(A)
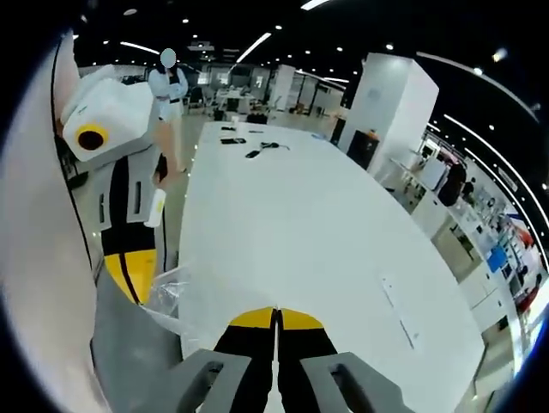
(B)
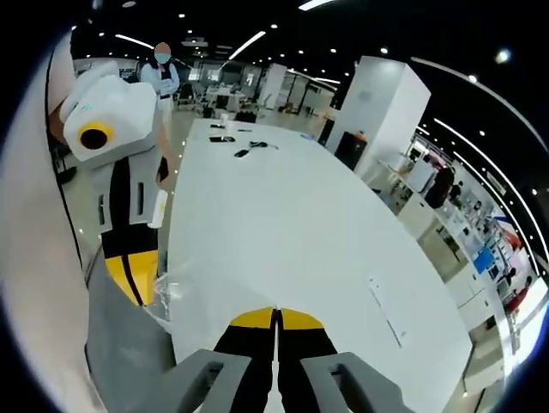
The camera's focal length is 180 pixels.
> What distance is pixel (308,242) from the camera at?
59 cm
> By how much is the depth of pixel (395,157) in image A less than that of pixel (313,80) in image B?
270 cm
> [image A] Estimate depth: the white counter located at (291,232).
58 cm
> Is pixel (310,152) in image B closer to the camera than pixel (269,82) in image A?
yep
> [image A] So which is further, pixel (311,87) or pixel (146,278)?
pixel (311,87)
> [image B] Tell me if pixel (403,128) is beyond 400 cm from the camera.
nope
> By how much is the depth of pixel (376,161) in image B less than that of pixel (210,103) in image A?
216 cm
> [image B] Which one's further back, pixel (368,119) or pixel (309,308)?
pixel (368,119)
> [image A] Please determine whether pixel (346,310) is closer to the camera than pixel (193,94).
yep
